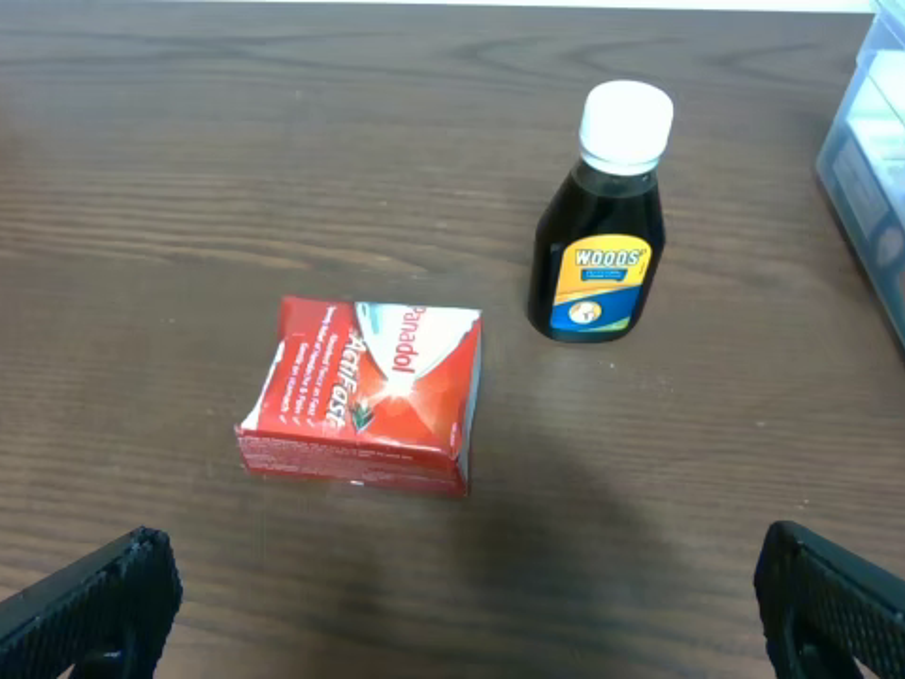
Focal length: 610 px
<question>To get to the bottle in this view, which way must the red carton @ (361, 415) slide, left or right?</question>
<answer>Right</answer>
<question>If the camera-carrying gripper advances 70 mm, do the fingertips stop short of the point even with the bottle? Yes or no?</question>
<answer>Yes</answer>
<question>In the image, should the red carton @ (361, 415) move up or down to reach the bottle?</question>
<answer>Up</answer>
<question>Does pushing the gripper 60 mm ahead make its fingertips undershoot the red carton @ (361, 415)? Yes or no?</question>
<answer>Yes</answer>
